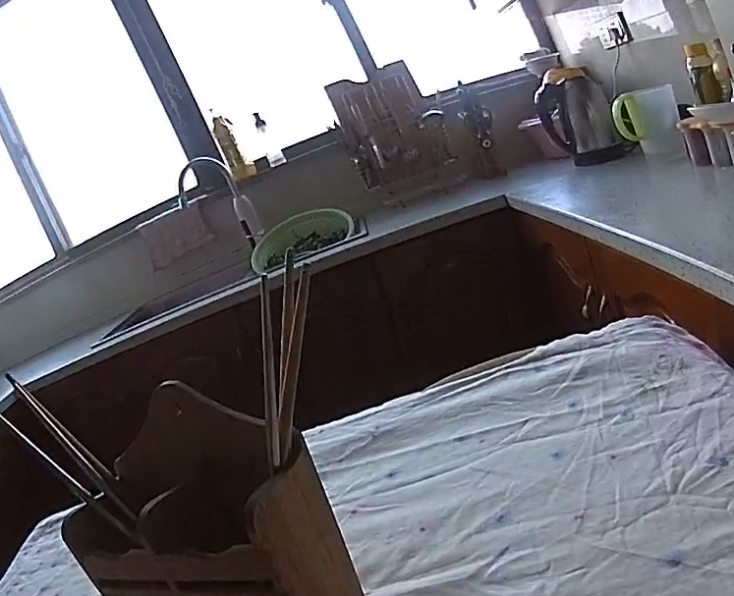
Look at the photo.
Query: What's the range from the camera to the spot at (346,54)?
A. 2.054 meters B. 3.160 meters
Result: A. 2.054 meters
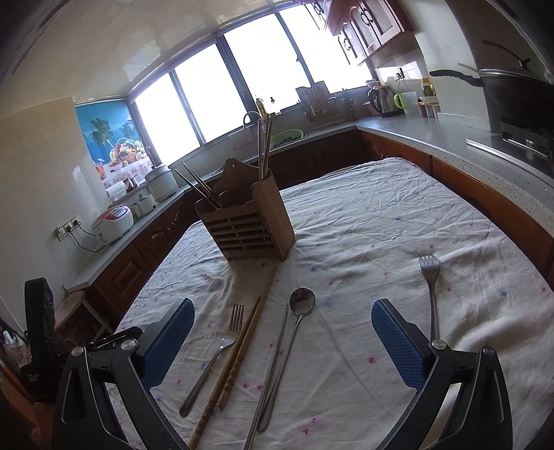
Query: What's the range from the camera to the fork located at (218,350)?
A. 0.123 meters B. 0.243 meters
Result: B. 0.243 meters
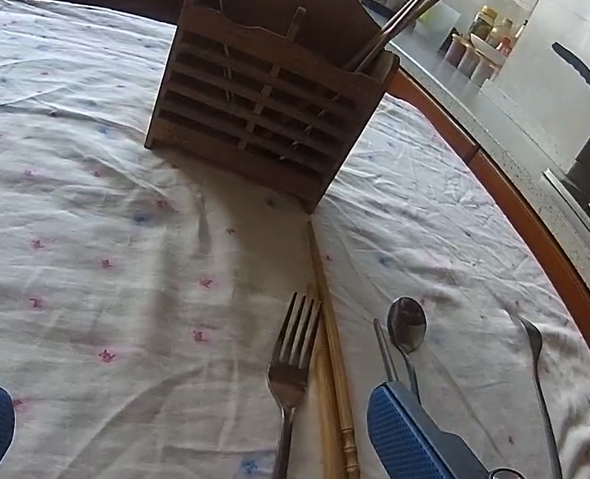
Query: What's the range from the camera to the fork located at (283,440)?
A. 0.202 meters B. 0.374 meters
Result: A. 0.202 meters
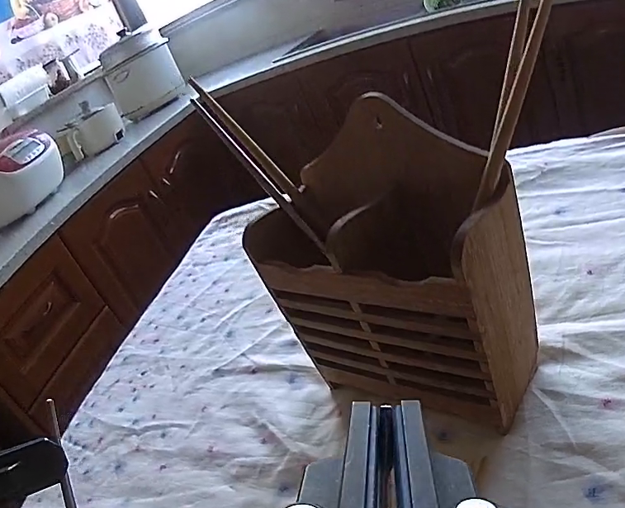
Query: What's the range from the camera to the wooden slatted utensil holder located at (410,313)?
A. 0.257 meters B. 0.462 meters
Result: A. 0.257 meters
